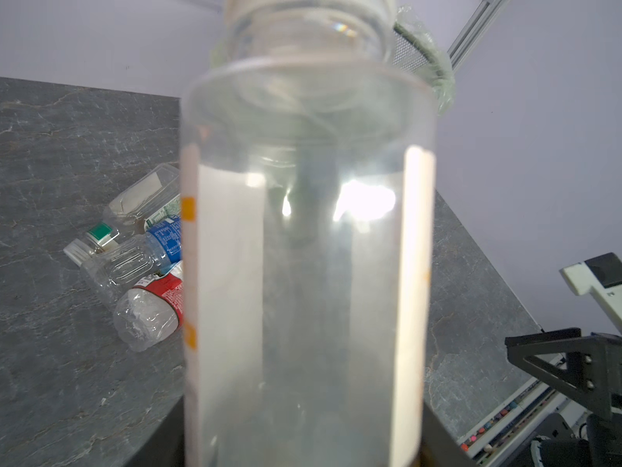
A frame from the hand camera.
* **the surface at (133,251)–the surface at (84,44) distance:** 15.8 inches
* **the surface at (136,17)–the surface at (543,413) distance:** 37.1 inches
* **the surface at (125,122)–the surface at (463,391) distance:** 28.2 inches
* **depth reading for the surface at (84,44):** 16.7 inches
* **the surface at (463,391) depth (from camera):** 17.2 inches
* **the surface at (499,415) camera depth:** 17.5 inches
* **closer to camera (the surface at (133,251) vs the surface at (543,413)):** the surface at (133,251)
* **depth at the surface at (125,122):** 17.9 inches
